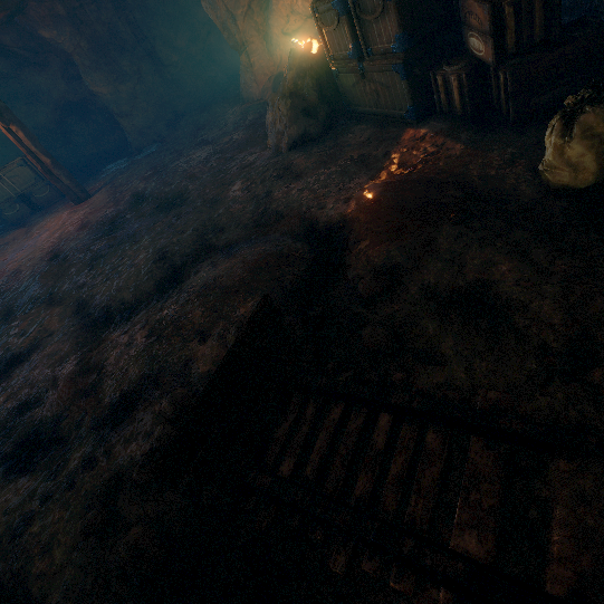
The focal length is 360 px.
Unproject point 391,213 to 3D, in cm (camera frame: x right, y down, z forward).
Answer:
(93, -92, 362)

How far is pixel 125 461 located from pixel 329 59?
254 inches

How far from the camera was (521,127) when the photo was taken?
3.85 meters

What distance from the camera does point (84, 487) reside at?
118 inches

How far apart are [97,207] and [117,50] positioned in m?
6.85

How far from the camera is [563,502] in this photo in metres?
1.62

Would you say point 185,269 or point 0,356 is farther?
point 0,356

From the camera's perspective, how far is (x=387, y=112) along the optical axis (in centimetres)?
550

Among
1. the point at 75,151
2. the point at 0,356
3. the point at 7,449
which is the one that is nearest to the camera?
the point at 7,449

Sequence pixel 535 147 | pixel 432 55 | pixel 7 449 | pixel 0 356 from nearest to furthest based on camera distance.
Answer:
pixel 535 147 < pixel 7 449 < pixel 432 55 < pixel 0 356

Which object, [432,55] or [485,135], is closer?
[485,135]

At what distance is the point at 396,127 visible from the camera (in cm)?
532

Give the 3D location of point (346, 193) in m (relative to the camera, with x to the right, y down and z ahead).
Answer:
(0.58, -1.40, 4.49)

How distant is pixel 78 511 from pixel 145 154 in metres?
13.0

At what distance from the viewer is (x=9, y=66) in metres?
13.5

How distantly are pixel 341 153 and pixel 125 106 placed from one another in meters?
11.6

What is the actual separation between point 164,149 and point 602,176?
42.1 ft

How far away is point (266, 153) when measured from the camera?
288 inches

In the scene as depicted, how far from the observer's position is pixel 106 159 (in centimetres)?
1604

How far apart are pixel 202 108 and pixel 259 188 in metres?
9.44

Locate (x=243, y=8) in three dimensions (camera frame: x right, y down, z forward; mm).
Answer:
(-1528, -7825, 9220)

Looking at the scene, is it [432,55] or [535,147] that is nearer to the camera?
[535,147]

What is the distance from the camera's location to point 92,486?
2.96 m
